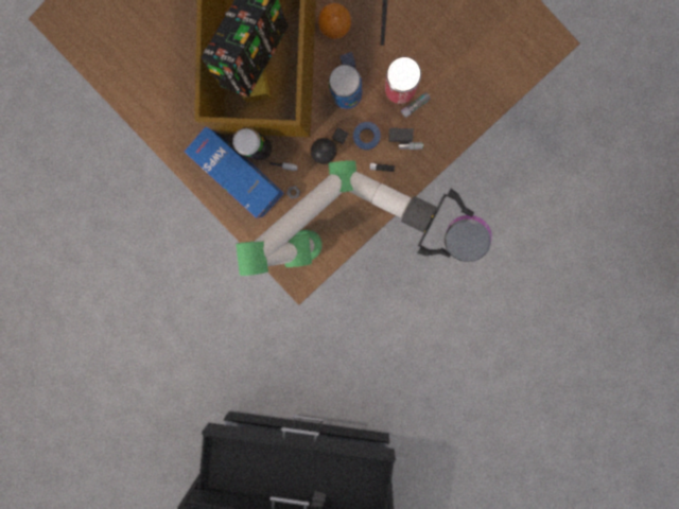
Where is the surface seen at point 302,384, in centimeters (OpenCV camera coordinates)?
(-15.1, 53.5, 216.1)

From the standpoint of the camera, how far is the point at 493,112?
1117 millimetres

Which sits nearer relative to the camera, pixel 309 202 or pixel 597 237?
pixel 309 202

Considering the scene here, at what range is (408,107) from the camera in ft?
3.640

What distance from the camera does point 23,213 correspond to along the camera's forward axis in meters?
2.168

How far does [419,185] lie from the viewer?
1.140m

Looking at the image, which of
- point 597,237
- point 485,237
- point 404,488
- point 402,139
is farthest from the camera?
point 404,488

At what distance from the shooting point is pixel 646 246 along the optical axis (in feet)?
6.646

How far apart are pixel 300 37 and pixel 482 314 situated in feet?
4.735

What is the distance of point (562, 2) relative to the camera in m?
1.963

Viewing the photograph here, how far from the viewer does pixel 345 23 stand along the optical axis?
1.069 m

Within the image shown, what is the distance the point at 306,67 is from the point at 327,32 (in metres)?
0.119

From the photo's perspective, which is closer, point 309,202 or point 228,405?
point 309,202

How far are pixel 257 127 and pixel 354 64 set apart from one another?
25.3 cm

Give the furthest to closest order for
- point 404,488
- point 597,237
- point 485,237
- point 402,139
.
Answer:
point 404,488, point 597,237, point 402,139, point 485,237

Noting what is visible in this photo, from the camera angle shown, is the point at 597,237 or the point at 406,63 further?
the point at 597,237

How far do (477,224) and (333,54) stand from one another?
48.9cm

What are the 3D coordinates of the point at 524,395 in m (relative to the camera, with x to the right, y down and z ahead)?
(0.743, 0.564, 2.108)

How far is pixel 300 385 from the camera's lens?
2162mm

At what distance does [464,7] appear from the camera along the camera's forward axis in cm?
110.1

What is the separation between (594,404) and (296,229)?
67.01 inches

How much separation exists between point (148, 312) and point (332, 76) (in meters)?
1.517

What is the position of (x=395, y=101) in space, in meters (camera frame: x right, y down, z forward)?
(0.118, -0.324, 1.108)
